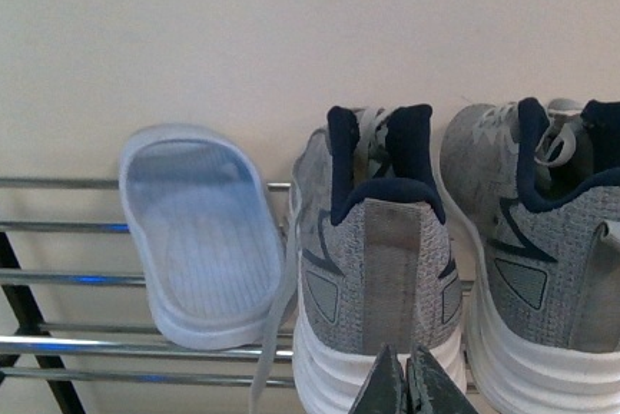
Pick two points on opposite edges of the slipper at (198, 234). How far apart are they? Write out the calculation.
Physical span ≈ 8.4 cm
Endpoints: (139, 251), (273, 215)
Span in pixels = √((273 − 139)² + (251 − 215)²) = 139 px
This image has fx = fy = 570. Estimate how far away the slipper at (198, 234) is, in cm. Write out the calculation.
Depth = focal length × physical span / span in pixels = 570 × 8.4 / 139 = 34.4 cm
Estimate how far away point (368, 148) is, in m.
0.310
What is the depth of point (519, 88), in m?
0.431
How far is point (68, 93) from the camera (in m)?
0.440
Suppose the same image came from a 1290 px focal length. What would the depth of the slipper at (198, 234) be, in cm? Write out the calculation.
Depth = focal length × physical span / span in pixels = 1290 × 8.4 / 139 = 78.0 cm
